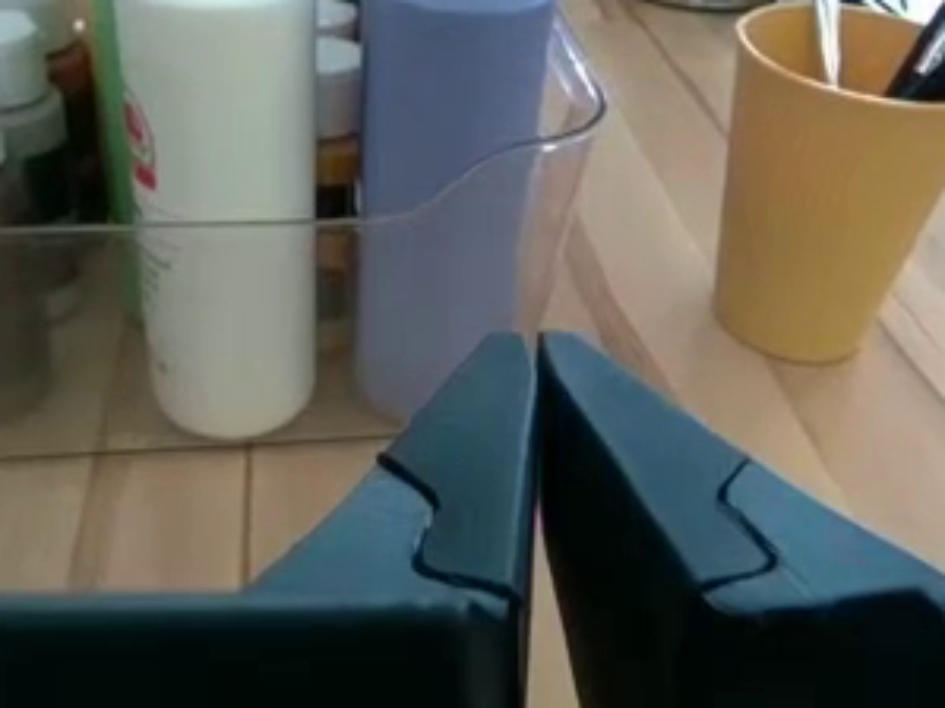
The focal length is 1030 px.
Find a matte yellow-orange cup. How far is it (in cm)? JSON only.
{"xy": [845, 156], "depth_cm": 30.2}
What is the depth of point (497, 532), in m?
0.064
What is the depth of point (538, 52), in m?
0.255
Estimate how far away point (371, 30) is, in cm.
25.3
